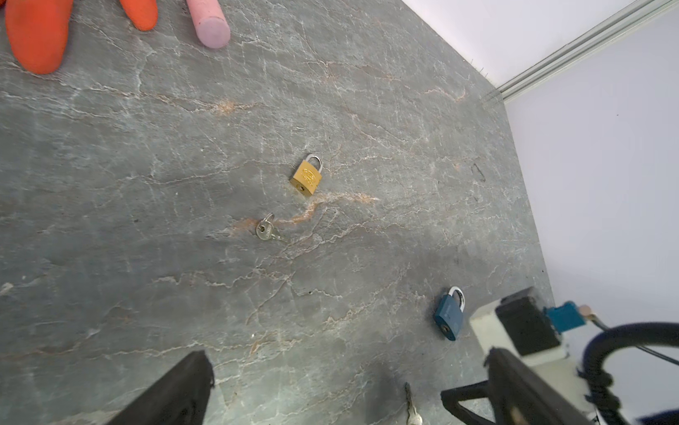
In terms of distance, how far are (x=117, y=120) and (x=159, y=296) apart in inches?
4.61

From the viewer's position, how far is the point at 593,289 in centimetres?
55.8

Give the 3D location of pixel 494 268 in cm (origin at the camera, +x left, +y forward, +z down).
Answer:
(-25.8, 46.1, 8.7)

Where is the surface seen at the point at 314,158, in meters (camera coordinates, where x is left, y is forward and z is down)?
(0.025, 0.292, -0.053)

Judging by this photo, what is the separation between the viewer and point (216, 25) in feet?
0.719

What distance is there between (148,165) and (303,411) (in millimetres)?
206

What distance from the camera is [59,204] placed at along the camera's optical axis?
0.545 ft

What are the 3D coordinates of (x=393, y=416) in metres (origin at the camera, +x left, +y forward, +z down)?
(-0.051, 0.265, 0.180)

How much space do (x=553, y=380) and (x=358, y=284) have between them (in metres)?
0.161

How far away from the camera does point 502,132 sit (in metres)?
0.669

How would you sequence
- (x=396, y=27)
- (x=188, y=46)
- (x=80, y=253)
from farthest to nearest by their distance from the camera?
(x=396, y=27), (x=188, y=46), (x=80, y=253)

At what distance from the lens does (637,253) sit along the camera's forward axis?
523 millimetres

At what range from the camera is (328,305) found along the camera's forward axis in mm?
256

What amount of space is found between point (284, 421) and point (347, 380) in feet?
0.206

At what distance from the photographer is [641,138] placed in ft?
1.811

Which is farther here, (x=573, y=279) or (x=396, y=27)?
(x=573, y=279)

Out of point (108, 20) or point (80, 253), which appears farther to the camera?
point (108, 20)

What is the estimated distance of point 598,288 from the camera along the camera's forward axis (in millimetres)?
553

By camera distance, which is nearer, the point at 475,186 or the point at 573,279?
the point at 475,186

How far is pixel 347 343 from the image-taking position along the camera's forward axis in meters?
0.256

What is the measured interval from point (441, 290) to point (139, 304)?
12.62 inches

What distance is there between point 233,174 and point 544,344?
0.253 metres

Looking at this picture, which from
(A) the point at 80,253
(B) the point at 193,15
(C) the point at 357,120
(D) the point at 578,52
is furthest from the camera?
(D) the point at 578,52
